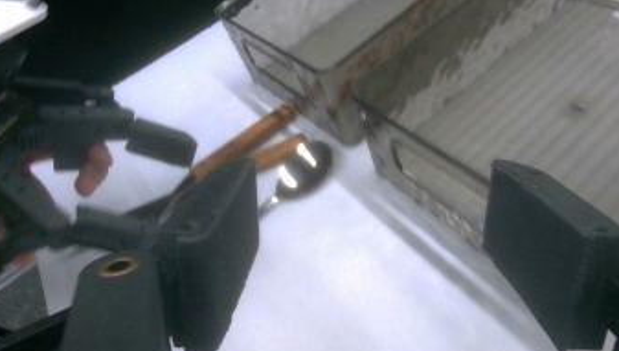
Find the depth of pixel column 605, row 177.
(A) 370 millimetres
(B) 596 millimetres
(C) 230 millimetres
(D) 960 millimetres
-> C
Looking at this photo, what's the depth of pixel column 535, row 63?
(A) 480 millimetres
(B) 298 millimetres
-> B
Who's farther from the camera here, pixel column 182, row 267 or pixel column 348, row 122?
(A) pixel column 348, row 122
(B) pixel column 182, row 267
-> A
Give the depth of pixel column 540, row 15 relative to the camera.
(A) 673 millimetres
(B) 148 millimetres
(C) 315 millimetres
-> C
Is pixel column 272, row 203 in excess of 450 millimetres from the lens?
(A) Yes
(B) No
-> B
